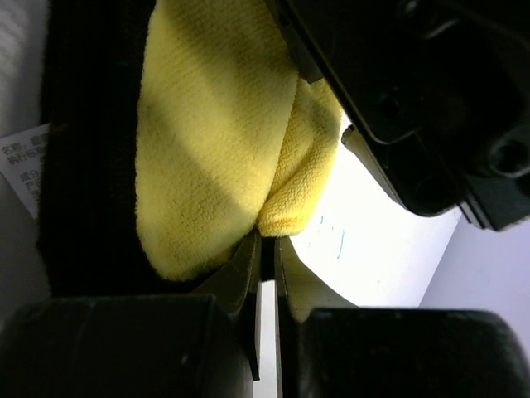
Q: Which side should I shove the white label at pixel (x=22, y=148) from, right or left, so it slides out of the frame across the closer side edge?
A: Right.
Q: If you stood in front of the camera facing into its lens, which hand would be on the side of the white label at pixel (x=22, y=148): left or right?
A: Right.
